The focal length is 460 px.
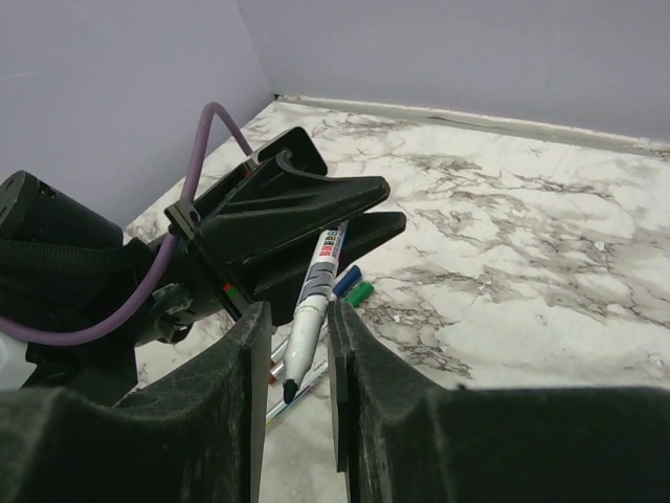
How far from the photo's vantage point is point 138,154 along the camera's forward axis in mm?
710

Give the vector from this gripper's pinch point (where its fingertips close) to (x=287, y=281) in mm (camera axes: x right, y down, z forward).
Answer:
(-10, -6, 56)

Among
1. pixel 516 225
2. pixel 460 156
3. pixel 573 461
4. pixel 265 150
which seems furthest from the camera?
pixel 460 156

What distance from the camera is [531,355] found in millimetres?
382

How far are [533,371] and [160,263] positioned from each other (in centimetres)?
30.2

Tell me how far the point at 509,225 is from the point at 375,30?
0.359m

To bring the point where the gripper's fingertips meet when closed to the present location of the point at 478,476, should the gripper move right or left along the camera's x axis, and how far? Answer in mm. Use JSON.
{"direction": "right", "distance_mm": 21}

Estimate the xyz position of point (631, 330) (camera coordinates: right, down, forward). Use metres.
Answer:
(0.242, 0.065, 0.374)

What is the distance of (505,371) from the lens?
37.8 cm

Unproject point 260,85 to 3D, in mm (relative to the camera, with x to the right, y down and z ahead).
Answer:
(-143, -315, 859)

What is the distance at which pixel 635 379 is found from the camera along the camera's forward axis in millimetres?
347

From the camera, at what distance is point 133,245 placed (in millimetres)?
251

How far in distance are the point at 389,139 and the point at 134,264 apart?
475mm

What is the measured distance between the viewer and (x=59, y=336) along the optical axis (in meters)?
0.234

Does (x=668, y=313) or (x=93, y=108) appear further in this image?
(x=93, y=108)

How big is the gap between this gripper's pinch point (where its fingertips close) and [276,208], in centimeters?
7.2

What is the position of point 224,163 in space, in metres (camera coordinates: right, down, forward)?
(-0.179, -0.141, 0.730)

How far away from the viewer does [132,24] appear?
2.120 ft

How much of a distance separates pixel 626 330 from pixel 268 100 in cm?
73.0

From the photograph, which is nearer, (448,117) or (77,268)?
(77,268)

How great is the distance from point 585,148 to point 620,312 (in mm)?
233

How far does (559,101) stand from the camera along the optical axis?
56.8 centimetres

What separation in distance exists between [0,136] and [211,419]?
2.187ft

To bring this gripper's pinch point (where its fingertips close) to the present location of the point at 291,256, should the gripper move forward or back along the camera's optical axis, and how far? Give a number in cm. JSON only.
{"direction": "forward", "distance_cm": 5.7}

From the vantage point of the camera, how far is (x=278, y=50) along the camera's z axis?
0.800 metres

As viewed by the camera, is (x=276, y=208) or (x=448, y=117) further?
(x=448, y=117)

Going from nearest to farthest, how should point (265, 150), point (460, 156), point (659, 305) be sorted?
1. point (265, 150)
2. point (659, 305)
3. point (460, 156)
